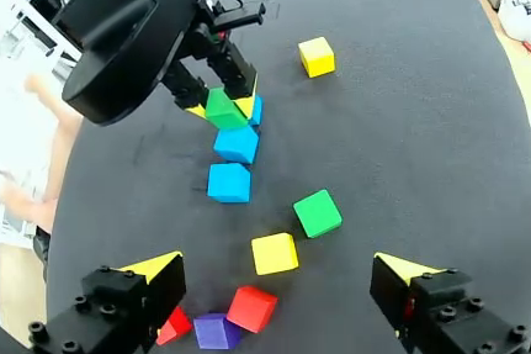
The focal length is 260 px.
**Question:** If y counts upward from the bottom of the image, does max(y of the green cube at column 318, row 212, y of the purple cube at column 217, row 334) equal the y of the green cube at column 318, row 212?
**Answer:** yes

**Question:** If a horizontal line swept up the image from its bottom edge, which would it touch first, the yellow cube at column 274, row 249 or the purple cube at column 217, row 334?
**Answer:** the purple cube

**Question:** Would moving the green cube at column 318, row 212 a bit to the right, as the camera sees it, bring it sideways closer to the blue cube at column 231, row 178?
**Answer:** no

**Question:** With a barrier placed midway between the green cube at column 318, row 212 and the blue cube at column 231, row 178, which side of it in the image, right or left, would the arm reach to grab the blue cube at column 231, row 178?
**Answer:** left

